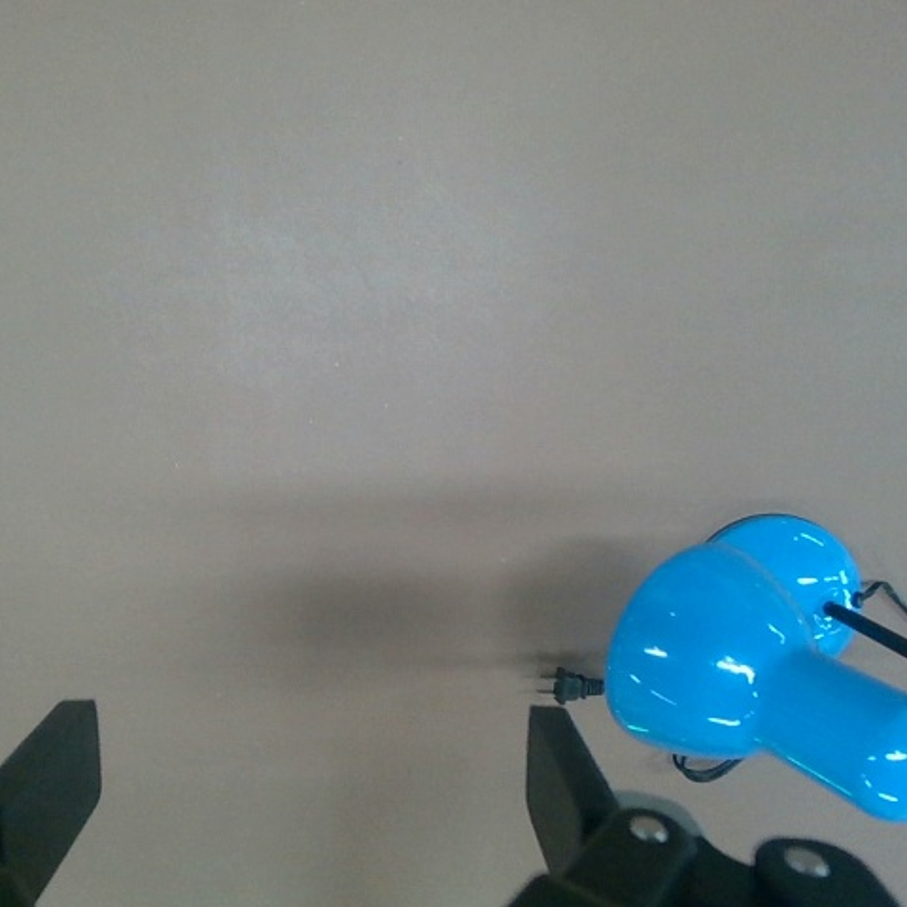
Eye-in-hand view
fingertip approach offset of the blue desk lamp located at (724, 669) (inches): 6.6
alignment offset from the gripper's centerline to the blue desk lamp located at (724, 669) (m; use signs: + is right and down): (0.178, 0.060)
